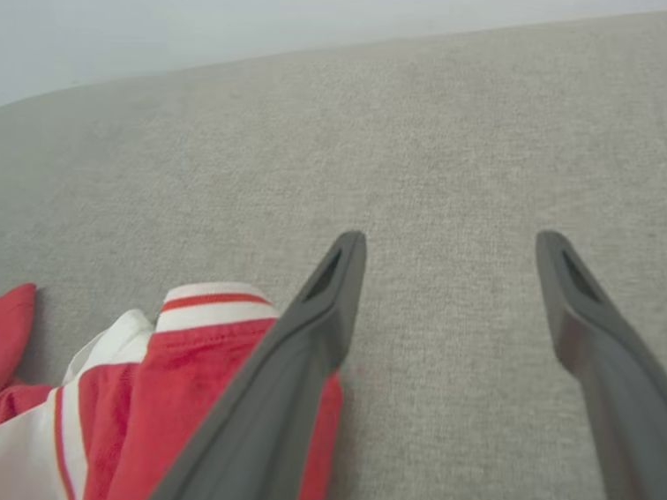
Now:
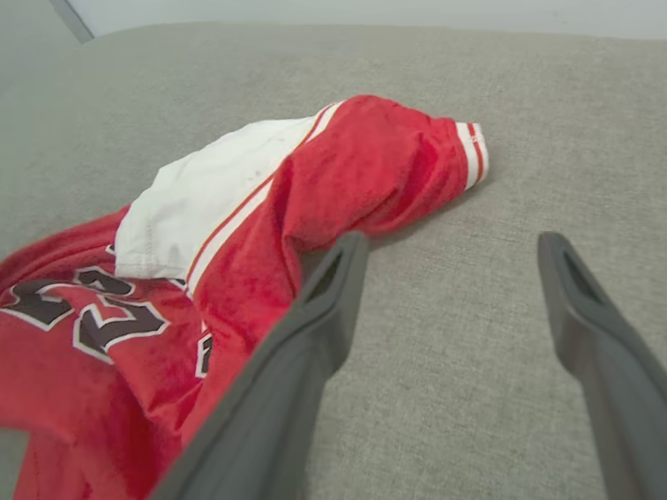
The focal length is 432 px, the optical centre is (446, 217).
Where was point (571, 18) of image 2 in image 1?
[435, 22]
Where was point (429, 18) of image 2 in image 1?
[303, 45]
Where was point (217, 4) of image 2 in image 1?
[91, 67]
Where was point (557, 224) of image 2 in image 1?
[396, 210]
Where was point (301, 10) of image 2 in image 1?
[177, 57]
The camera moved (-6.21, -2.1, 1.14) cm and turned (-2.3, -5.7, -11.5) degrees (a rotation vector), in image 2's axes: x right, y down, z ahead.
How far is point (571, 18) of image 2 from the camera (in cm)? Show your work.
Same point in image 1: (435, 22)
Lens distortion: small
Corrected for the turn = (435, 22) rotated by (2.3, 5.7, 11.5) degrees = (520, 6)
Disparity in x = 520 − 571 = -51 px
Pixels from centre = 520 − 446 = 74 px
Depth = (focal length × move right − pixels from centre × move ahead) ÷ disparity = (432 × (-6.21) − 74 × 1.14) ÷ (-51) = (-2682.72 − 84.36) ÷ (-51) = -2767.08 ÷ (-51) = 54.3 cm
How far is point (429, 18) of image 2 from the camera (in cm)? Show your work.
Same point in image 1: (303, 45)
Lens distortion: small
Corrected for the turn = (303, 45) rotated by (2.3, 5.7, 11.5) degrees = (385, 8)
Disparity in x = 385 − 429 = -44 px
Pixels from centre = 385 − 446 = -61 px
Depth = (focal length × move right − pixels from centre × move ahead) ÷ disparity = (432 × (-6.21) − (-61) × 1.14) ÷ (-44) = (-2682.72 − (-69.54)) ÷ (-44) = -2613.18 ÷ (-44) = 59.4 cm
